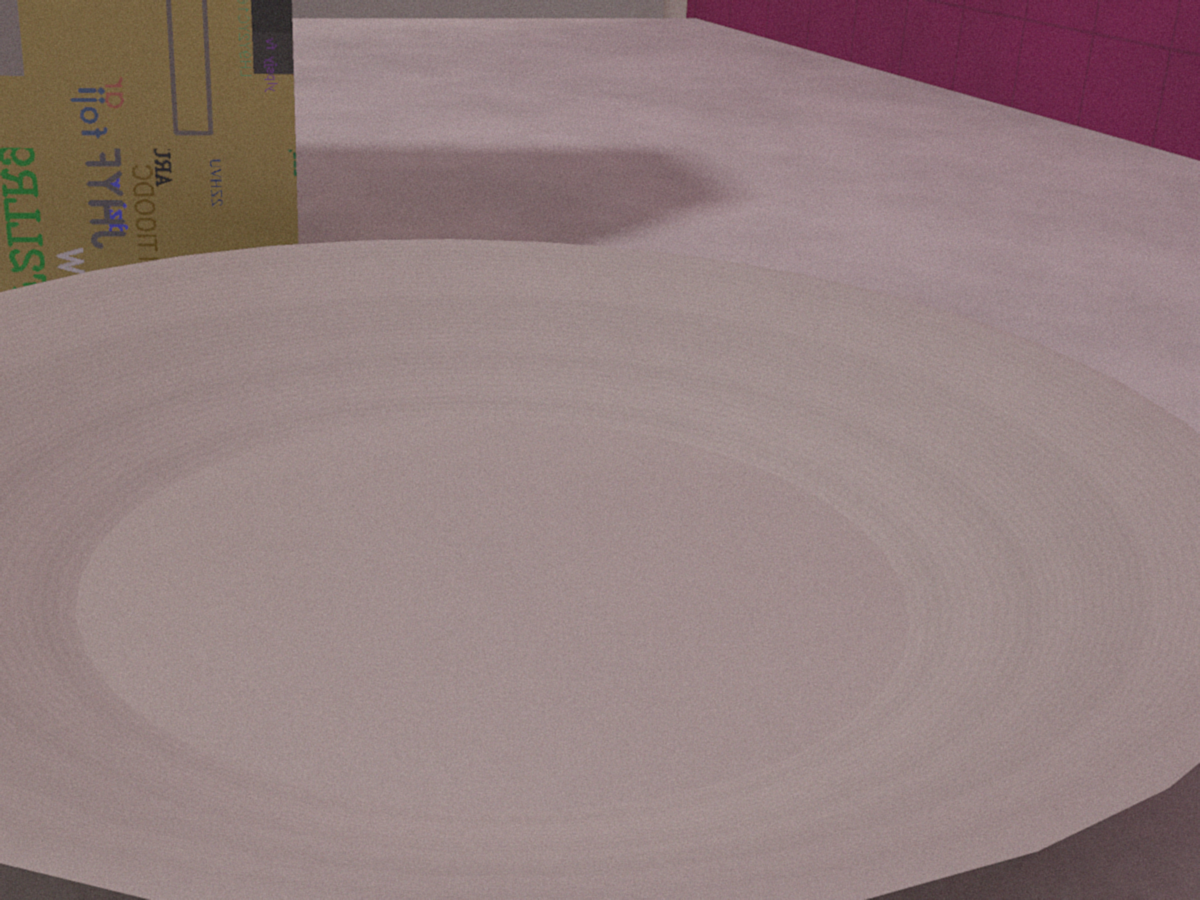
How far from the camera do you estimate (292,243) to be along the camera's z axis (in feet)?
0.943

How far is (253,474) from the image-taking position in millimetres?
224

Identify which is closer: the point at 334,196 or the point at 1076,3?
the point at 334,196

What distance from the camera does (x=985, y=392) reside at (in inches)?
9.15

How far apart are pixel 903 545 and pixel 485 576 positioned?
2.32 inches

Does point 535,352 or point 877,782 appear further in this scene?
point 535,352

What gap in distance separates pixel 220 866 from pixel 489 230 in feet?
0.914

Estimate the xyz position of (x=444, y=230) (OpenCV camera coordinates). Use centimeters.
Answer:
(-3.9, -5.5, 37.8)

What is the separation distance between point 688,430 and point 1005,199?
23.5cm

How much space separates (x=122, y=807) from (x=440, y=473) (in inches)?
4.00

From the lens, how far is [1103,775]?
13.0cm

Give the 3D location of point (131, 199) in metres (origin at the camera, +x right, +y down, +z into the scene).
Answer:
(-0.087, -0.046, 0.278)

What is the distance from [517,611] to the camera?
18.9 centimetres

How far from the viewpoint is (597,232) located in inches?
15.11

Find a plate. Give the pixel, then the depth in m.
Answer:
(569, 580), 0.198 m

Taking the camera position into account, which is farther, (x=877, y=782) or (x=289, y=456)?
(x=289, y=456)

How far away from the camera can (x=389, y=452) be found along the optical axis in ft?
0.769

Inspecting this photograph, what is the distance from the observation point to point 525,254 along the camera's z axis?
0.906 feet
